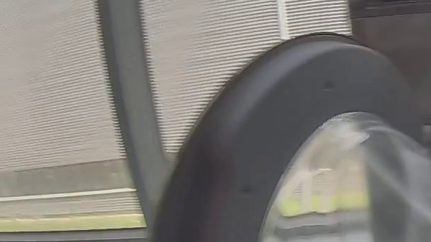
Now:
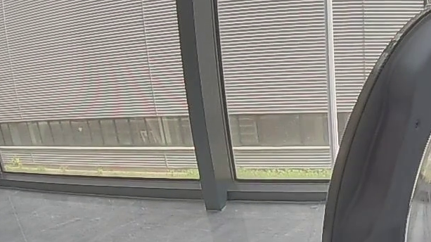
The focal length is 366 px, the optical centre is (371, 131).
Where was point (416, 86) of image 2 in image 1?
[237, 146]
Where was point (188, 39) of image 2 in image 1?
[121, 83]
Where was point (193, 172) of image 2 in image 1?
[142, 219]
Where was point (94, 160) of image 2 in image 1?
[50, 210]
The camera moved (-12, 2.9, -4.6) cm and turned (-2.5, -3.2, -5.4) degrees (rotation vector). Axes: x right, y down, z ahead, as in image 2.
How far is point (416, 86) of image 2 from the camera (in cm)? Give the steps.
Match in image 1: (237, 146)
Lens distortion: too large to triangulate
Estimated depth ≈ 30.9 cm
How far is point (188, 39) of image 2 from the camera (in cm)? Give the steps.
Match in image 1: (121, 83)
Lens distortion: too large to triangulate
Estimated depth ≈ 110.4 cm
